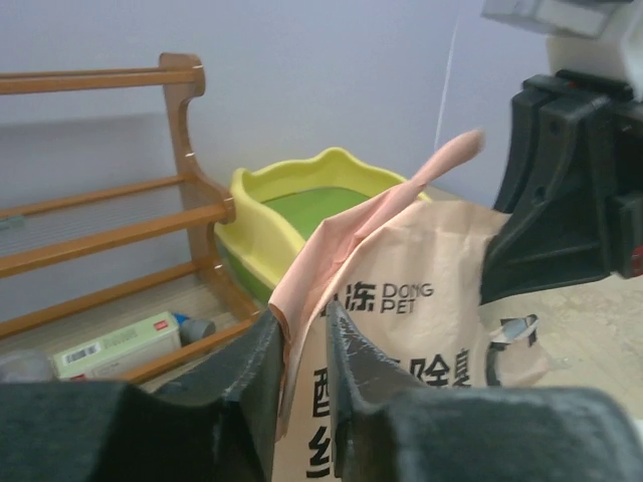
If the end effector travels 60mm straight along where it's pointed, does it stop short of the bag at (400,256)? No.
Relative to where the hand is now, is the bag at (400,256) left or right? Right.
